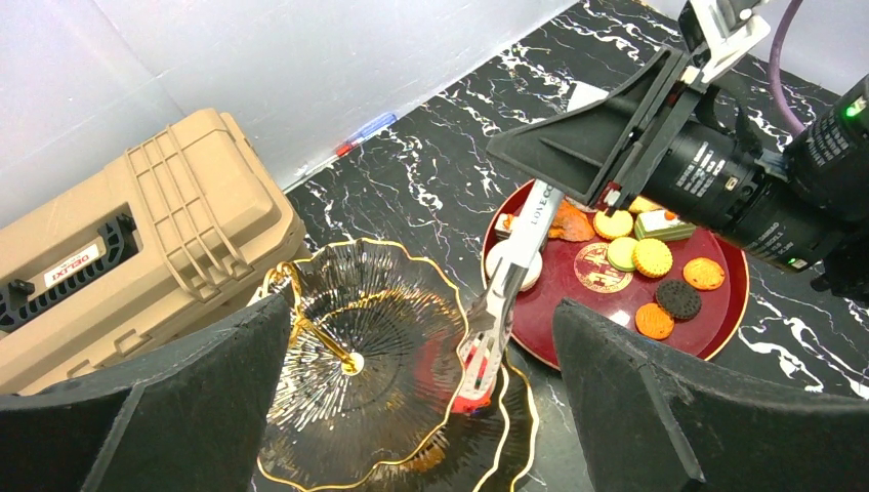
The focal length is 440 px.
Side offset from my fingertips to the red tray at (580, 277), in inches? It comes to 8 in to the right.
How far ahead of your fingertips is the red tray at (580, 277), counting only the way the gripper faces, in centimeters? 25 cm ahead.
